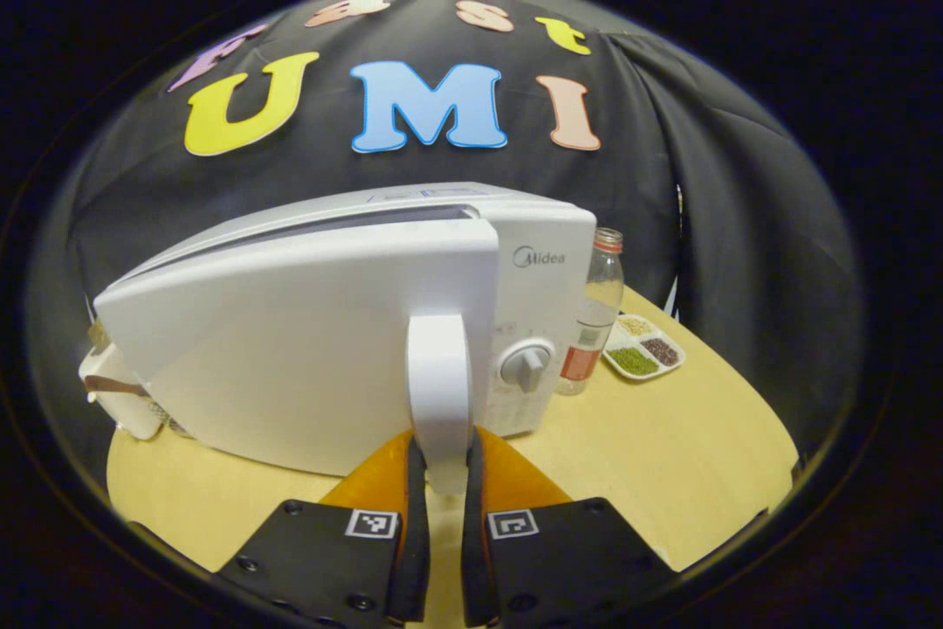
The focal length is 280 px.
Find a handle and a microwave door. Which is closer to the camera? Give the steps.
Handle: pixel (439, 384), depth ~ 8.9 cm
Microwave door: pixel (296, 349), depth ~ 11.0 cm
Comparison: 8.9 < 11.0
Closer: handle
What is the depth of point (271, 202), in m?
0.466
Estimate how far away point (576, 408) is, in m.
0.325
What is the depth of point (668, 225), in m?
0.661
